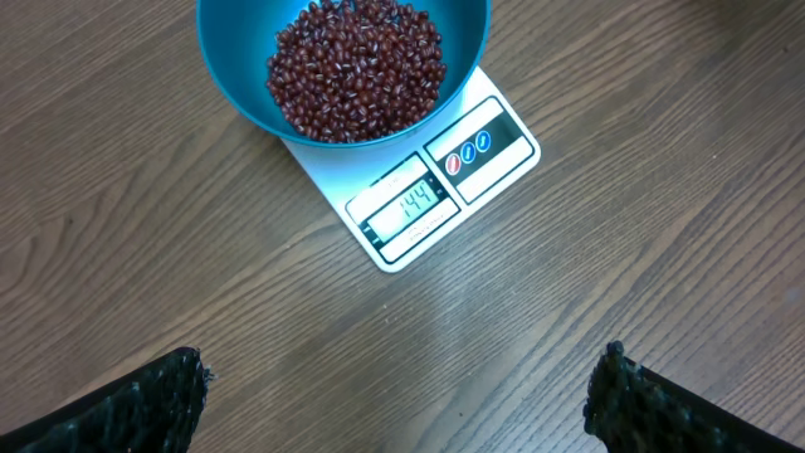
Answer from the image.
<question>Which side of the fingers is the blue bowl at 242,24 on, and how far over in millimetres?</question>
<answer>Left by 105 millimetres.</answer>
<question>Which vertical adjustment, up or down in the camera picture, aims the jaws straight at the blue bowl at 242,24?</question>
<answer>Up.</answer>
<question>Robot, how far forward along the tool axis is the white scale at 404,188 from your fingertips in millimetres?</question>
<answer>213 millimetres.</answer>
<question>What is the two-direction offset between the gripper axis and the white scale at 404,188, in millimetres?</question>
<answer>Right by 1 millimetre, then down by 34 millimetres.</answer>
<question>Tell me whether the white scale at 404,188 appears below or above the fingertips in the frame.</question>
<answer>In the frame, the white scale at 404,188 is above the fingertips.</answer>
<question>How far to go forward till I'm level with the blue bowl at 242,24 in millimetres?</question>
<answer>224 millimetres.</answer>
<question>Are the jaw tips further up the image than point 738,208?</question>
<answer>No.</answer>
